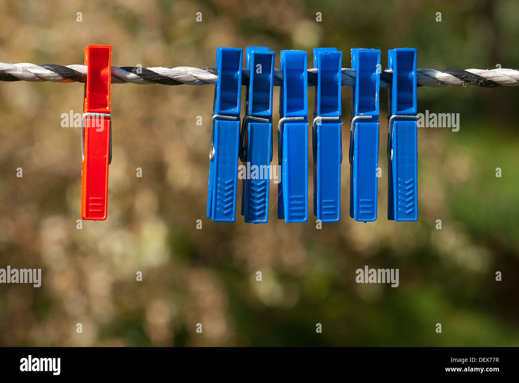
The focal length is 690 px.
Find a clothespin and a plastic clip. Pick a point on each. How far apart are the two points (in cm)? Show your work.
Clothespin: at (257, 135), depth ≈ 29.2 cm
Plastic clip: at (96, 134), depth ≈ 28.9 cm
Gap in the image plane ≈ 6.7 cm
Depth gap = 29.2 - 28.9 = 0.3 cm
Straight-line distance = √(gap in the image plane² + depth gap²) = √(6.7² + 0.3²) = 6.7 cm
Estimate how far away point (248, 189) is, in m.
0.296
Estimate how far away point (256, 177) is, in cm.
29.4
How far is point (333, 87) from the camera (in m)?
0.293
